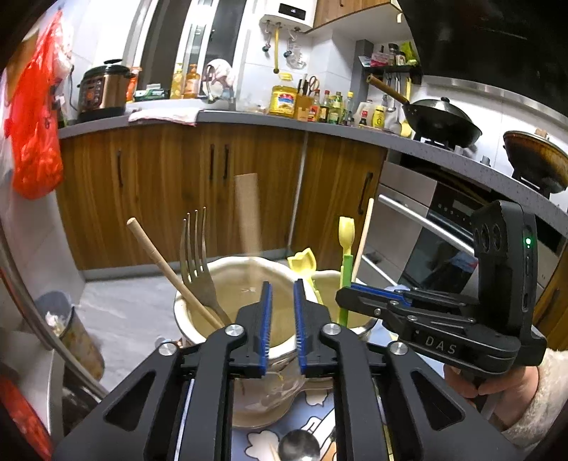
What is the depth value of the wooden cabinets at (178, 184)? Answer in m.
0.828 meters
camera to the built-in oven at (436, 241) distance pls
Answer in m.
0.475 meters
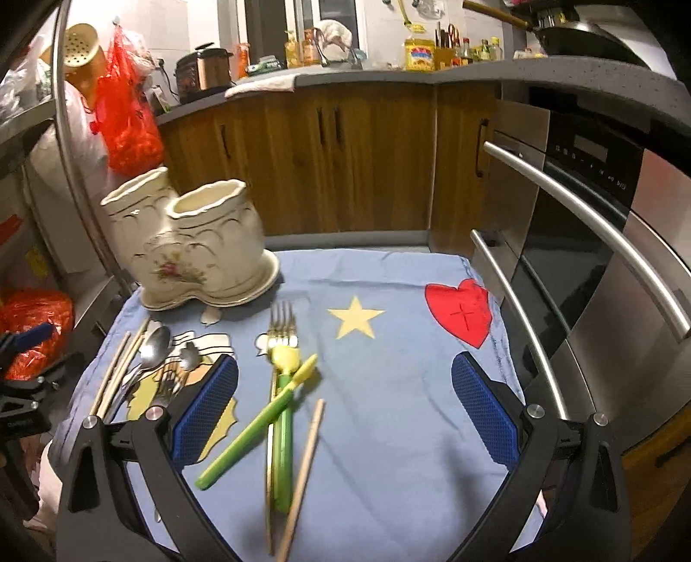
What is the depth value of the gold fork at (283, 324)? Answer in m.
0.248 meters
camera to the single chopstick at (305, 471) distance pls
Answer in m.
0.142 meters
